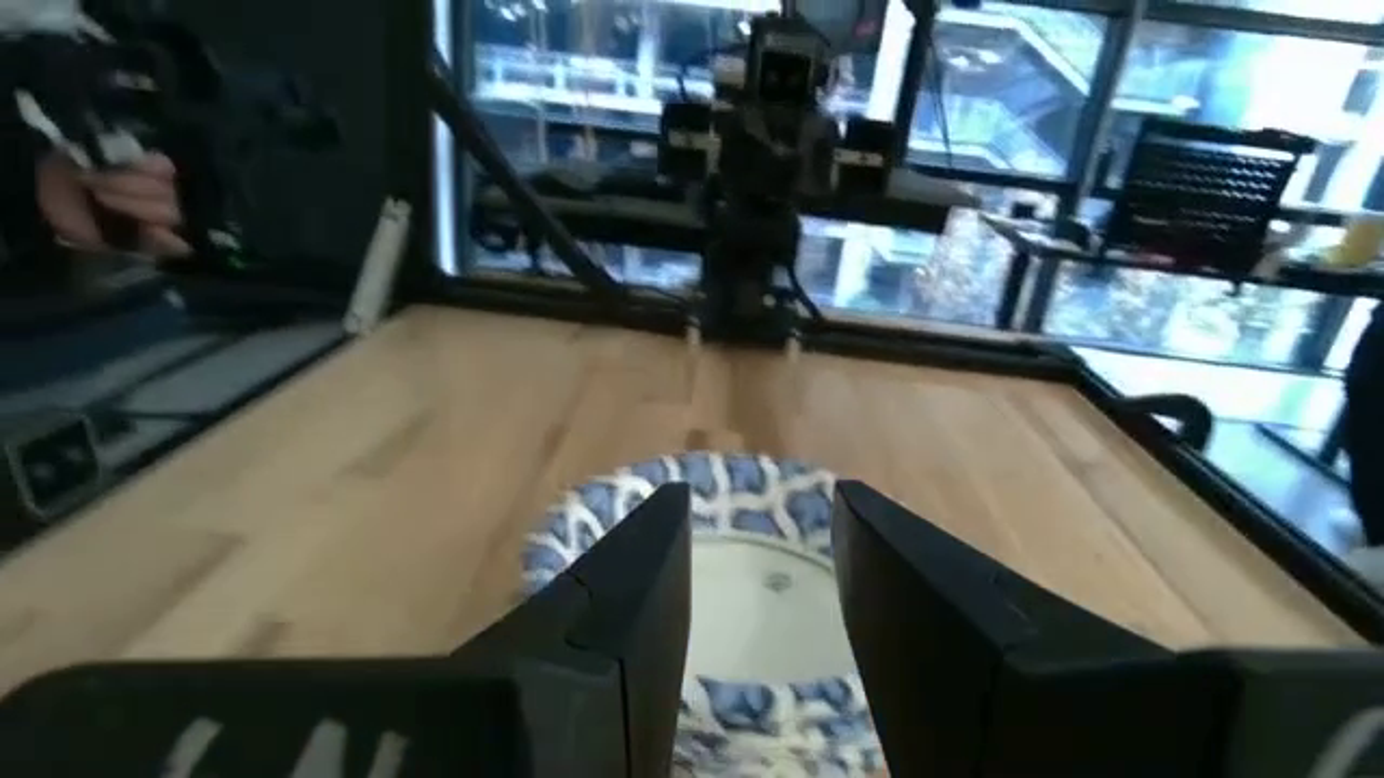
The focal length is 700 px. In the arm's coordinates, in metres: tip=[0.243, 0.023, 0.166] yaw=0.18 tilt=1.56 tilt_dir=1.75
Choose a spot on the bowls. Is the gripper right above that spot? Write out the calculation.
Bowls: at (725, 495)
Where the gripper would land: below the image
Error right in the image ≈ 0.016 m
Error up in the image ≈ 0.227 m
Image right, in the arm's axes = (cos(yaw), sin(yaw)) = (cos(0.18), sin(0.18)) = (0.984, 0.179)
Image up, in the arm's axes = (-sin(yaw), cos(yaw)) = (-0.179, 0.984)
Move = error right · image right + error up · image up = 0.016 · (0.984, 0.179) + 0.227 · (-0.179, 0.984) = (-0.025, 0.226) m
New position = tip + move = (0.243, 0.023) + (-0.025, 0.226) = (0.218, 0.249) m
Distance to move = √((-0.025)² + 0.226²) = 0.227 m
Lined up (within 0.02 m)? 0.227 ≥ 0.02, so no
